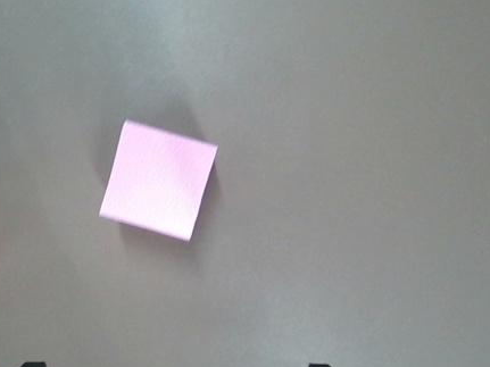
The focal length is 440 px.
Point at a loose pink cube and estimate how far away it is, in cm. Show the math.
Pixel: (160, 180)
Edge pixels: (143, 229), (171, 133)
Apparent size = √((171 - 143)² + (229 - 133)²) = 100 px
Real size ≈ 6.2 cm
Distance from the camera = focal length × real size / apparent size = 440 × 6.2 / 100 = 27.3 cm
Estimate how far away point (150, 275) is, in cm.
34.1
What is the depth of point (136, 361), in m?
0.345
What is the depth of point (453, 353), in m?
0.350
